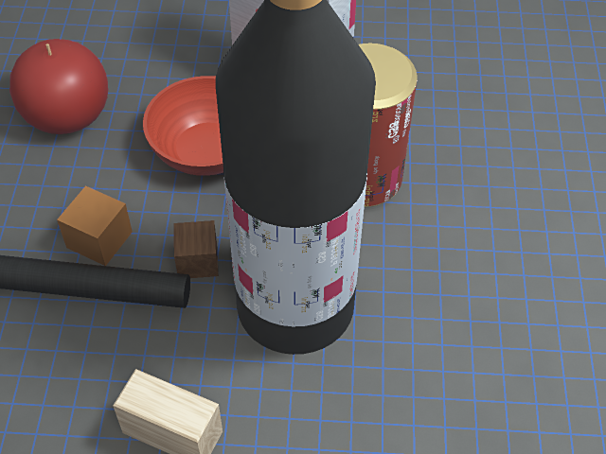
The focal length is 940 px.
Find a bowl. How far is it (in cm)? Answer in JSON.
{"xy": [186, 126], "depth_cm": 80.1}
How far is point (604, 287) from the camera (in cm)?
71.5
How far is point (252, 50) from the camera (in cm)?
48.2
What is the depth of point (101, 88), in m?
0.773
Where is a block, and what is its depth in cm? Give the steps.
Pixel: (168, 416)
Edge pixels: (118, 396), (218, 439)
Span in the image = sqrt((218 - 118)**2 + (439 - 396)**2) = 109 px
Actual span ~ 7.4 cm
Depth = focal length * actual span / span in the image = 940 * 7.4 / 109 = 63.8 cm
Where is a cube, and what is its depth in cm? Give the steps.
Pixel: (196, 249)
Edge pixels: (193, 222), (197, 277)
Span in the image = sqrt((197 - 193)**2 + (277 - 222)**2) = 55 px
Actual span ~ 4.2 cm
Depth = focal length * actual span / span in the image = 940 * 4.2 / 55 = 71.8 cm
